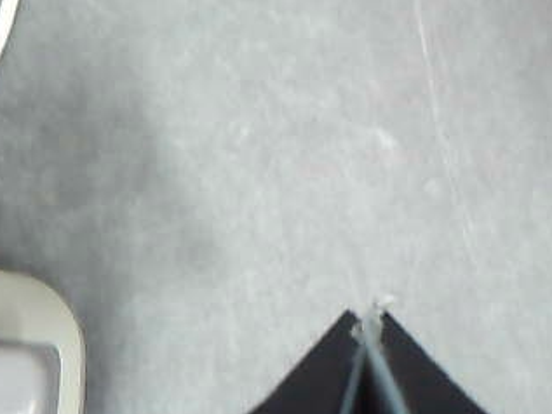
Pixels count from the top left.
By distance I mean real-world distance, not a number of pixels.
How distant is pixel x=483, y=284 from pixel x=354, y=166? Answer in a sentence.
The 3D distance between pixel x=354, y=166 and pixel x=483, y=284 comes to 0.089 meters.

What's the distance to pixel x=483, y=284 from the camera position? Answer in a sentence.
From where the picture was taken, pixel x=483, y=284 is about 0.375 meters away.

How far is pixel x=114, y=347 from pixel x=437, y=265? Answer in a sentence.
Measured in 3D, the distance from pixel x=114, y=347 to pixel x=437, y=265 is 0.166 meters.

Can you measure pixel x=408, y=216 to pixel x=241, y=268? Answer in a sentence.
Between pixel x=408, y=216 and pixel x=241, y=268, the distance is 0.088 meters.

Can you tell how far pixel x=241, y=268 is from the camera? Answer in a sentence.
Relative to the camera, pixel x=241, y=268 sits at a depth of 0.403 meters.

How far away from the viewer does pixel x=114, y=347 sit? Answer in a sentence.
The camera's distance to pixel x=114, y=347 comes out to 0.409 meters.

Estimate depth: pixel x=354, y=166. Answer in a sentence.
The depth of pixel x=354, y=166 is 0.401 meters.

